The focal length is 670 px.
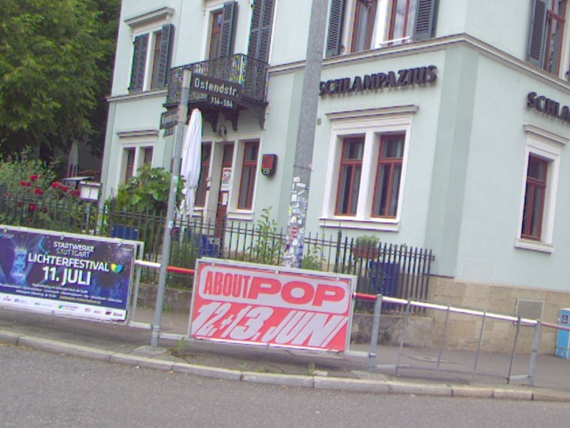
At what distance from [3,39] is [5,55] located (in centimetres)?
69

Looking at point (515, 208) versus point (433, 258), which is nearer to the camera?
point (433, 258)

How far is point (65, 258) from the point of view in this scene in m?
8.42

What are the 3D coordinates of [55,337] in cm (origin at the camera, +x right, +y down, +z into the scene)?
(-257, 138, 818)

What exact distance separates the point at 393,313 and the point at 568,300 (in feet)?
15.9

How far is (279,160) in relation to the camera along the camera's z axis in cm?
1617

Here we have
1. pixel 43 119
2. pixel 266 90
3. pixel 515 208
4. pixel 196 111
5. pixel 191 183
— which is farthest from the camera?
pixel 43 119

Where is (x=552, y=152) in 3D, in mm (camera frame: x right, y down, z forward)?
(5771, -1305, 13777)

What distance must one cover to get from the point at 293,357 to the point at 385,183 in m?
6.41

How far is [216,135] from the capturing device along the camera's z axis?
17986 millimetres

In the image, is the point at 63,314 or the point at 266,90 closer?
the point at 63,314

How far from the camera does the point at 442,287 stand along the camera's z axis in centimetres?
1208

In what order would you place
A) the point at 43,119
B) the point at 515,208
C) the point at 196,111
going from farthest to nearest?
the point at 43,119 → the point at 196,111 → the point at 515,208

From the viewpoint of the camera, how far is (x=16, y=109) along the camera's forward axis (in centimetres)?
2522

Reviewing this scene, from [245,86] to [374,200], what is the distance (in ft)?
16.9

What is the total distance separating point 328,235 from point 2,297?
24.3 feet

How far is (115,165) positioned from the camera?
2353 cm

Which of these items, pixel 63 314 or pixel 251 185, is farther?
pixel 251 185

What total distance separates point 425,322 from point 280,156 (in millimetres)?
5960

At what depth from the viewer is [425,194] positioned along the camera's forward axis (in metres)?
12.6

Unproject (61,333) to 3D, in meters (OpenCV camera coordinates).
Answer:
(-2.57, 1.37, 8.37)

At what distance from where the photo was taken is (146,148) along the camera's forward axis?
2216cm

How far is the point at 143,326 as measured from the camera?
983cm
